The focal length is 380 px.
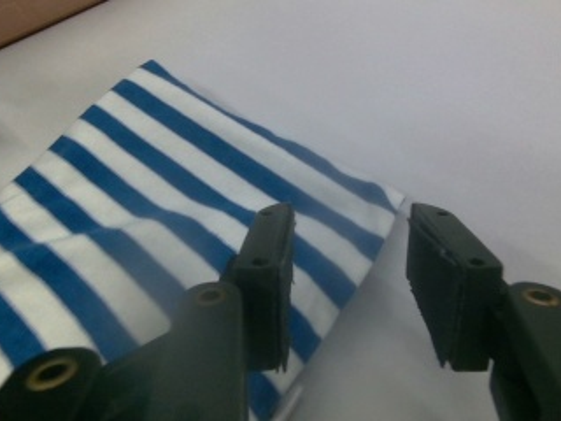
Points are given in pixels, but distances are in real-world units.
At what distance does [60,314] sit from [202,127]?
3.76 inches

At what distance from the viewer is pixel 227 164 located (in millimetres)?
156

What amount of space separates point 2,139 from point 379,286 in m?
0.22

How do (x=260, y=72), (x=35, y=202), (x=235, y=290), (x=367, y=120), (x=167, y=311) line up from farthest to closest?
(x=260, y=72) → (x=367, y=120) → (x=35, y=202) → (x=167, y=311) → (x=235, y=290)

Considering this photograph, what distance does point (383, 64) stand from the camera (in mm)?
202

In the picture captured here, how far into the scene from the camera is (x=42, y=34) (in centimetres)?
29.1

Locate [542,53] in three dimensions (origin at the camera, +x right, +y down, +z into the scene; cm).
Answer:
(13.5, -8.1, 18.3)

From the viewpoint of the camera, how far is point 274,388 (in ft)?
0.30

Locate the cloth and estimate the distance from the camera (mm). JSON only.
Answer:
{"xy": [121, 228], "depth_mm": 127}

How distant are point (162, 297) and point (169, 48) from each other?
0.20 metres

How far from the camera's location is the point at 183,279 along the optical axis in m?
0.11

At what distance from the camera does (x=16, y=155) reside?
213mm

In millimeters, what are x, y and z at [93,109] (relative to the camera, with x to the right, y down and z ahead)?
(-86, -47, 184)

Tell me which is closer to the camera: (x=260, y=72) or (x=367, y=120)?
(x=367, y=120)

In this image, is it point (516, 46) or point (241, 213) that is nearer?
point (241, 213)

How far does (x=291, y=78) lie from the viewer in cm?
20.9

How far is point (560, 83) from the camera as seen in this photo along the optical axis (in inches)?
6.67
